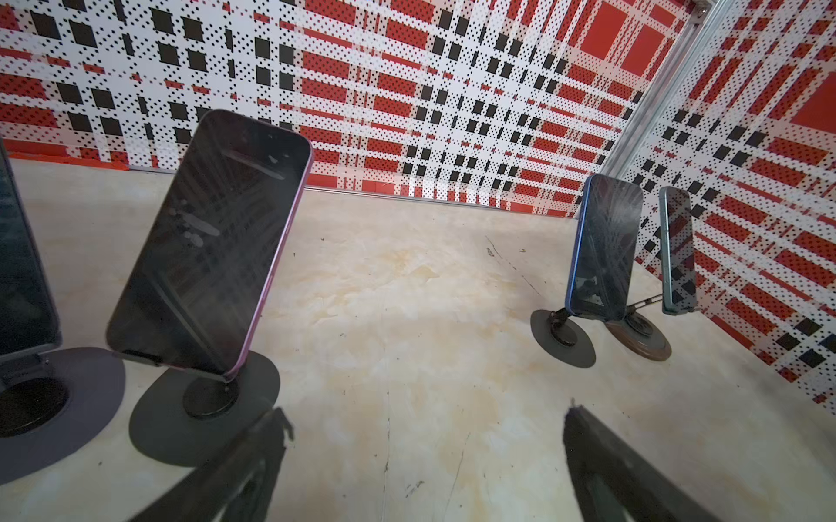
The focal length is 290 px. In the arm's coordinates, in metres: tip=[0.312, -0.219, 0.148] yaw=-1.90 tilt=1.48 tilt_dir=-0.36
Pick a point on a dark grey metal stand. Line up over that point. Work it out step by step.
Dark grey metal stand: at (193, 412)
Where the gripper would land: below the picture
Gap right in the picture ≈ -0.124 m
Gap up in the picture ≈ 0.065 m
Picture right, in the arm's axes = (cos(yaw), sin(yaw)) = (cos(-1.90), sin(-1.90)) = (-0.323, -0.946)
Picture up, in the arm's axes = (-sin(yaw), cos(yaw)) = (0.946, -0.323)
Move = gap right × picture right + gap up × picture up = -0.124 × (-0.323, -0.946) + 0.065 × (0.946, -0.323) = (0.102, 0.096) m
Target = tip + move = (0.312, -0.219) + (0.102, 0.096) = (0.414, -0.123) m
Length of the move = √(0.102² + 0.096²) = 0.140 m
Lined up to begin with (within 0.02 m)? 0.140 ≥ 0.02, so no
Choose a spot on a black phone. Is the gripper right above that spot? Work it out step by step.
Black phone: at (611, 202)
Where the gripper would land: below the picture
Gap right in the picture ≈ 0.212 m
Gap up in the picture ≈ 0.250 m
Picture right, in the arm's axes = (cos(yaw), sin(yaw)) = (cos(-1.90), sin(-1.90)) = (-0.323, -0.946)
Picture up, in the arm's axes = (-sin(yaw), cos(yaw)) = (0.946, -0.323)
Move = gap right × picture right + gap up × picture up = 0.212 × (-0.323, -0.946) + 0.250 × (0.946, -0.323) = (0.168, -0.281) m
Target = tip + move = (0.312, -0.219) + (0.168, -0.281) = (0.480, -0.500) m
Length of the move = √(0.168² + (-0.281)²) = 0.327 m
Lined up (within 0.02 m)? 0.327 ≥ 0.02, so no
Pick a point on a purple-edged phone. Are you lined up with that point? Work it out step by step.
Purple-edged phone: at (187, 312)
Where the gripper would land: below the picture
Gap right in the picture ≈ -0.122 m
Gap up in the picture ≈ 0.075 m
Picture right, in the arm's axes = (cos(yaw), sin(yaw)) = (cos(-1.90), sin(-1.90)) = (-0.323, -0.946)
Picture up, in the arm's axes = (-sin(yaw), cos(yaw)) = (0.946, -0.323)
Move = gap right × picture right + gap up × picture up = -0.122 × (-0.323, -0.946) + 0.075 × (0.946, -0.323) = (0.110, 0.091) m
Target = tip + move = (0.312, -0.219) + (0.110, 0.091) = (0.422, -0.128) m
Length of the move = √(0.110² + 0.091²) = 0.143 m
Lined up (within 0.02 m)? 0.143 ≥ 0.02, so no
